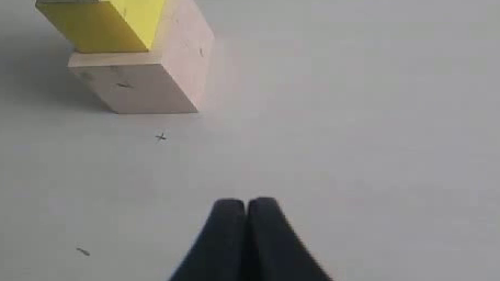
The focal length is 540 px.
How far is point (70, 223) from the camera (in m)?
0.438
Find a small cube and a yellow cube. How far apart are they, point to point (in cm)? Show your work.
Small cube: pixel (159, 81), depth ≈ 41.3 cm
Yellow cube: pixel (115, 24), depth ≈ 37.1 cm
Gap in the image plane ≈ 4.5 cm
Depth gap = 41.3 - 37.1 = 4.2 cm
Total distance = √(gap in the image plane² + depth gap²) = √(4.5² + 4.2²) = 6.2 cm
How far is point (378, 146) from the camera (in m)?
0.389
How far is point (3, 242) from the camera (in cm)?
45.0
